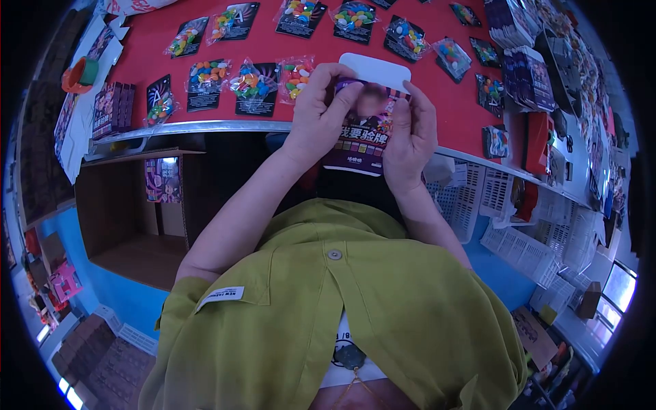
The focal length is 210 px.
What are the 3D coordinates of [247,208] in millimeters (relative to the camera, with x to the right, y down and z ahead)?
(-89, 4, 235)

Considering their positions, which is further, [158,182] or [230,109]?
[158,182]

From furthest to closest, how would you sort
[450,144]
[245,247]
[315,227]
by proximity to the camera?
1. [450,144]
2. [315,227]
3. [245,247]

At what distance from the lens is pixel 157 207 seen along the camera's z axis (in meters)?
0.714

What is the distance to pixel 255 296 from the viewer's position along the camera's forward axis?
0.150 m

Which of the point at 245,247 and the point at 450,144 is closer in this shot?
the point at 245,247

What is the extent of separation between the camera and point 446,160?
0.928 meters

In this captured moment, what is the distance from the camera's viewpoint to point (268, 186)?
235mm

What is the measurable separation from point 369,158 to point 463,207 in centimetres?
99.3

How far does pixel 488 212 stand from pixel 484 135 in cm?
71.4

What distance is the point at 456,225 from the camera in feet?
3.312

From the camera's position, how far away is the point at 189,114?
0.265m

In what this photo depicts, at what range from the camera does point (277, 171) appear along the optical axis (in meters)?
0.231

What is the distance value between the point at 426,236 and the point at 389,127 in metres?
0.163

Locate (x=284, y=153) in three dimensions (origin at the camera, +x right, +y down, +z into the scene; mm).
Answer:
(-45, -58, 229)

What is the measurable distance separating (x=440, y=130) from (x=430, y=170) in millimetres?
711

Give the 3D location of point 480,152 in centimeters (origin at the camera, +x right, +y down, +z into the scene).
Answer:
(29.7, -10.1, 31.0)

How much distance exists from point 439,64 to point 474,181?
873mm

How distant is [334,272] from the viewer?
178mm

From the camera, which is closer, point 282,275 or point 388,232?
point 282,275

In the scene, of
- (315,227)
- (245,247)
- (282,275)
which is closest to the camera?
(282,275)

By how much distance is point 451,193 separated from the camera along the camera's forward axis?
3.354ft

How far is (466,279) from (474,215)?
37.21 inches
